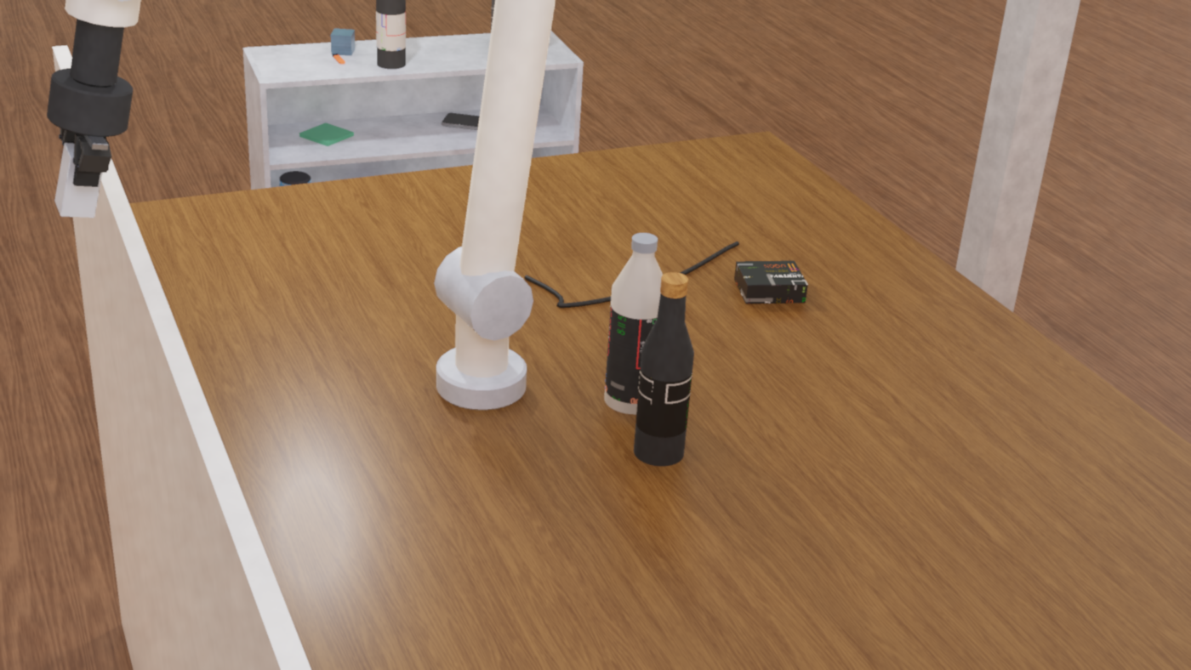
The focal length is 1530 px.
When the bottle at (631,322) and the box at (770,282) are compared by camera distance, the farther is the box.
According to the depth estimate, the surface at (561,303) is 2.11 m from the camera.
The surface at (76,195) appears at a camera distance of 1.50 m.
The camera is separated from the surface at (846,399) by 1.94 m.
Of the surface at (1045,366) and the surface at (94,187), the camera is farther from the surface at (1045,366).
